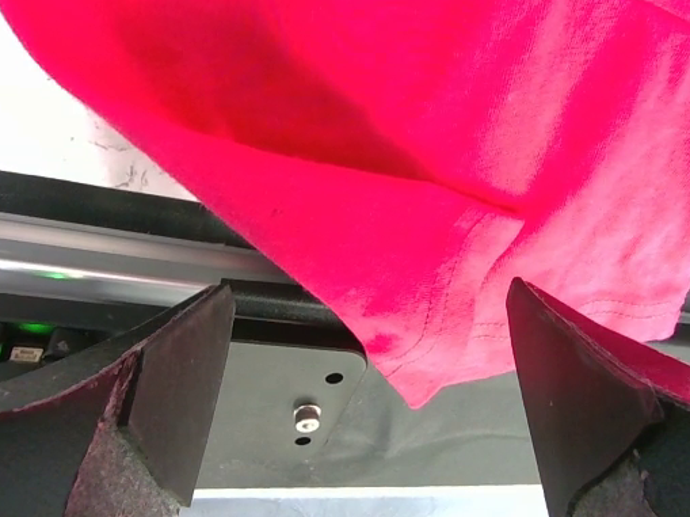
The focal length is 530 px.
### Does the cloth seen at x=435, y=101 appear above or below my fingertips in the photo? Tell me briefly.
The cloth seen at x=435, y=101 appears above the fingertips in the photo.

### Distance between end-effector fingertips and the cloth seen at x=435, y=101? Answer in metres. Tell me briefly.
Approximately 0.056 m.

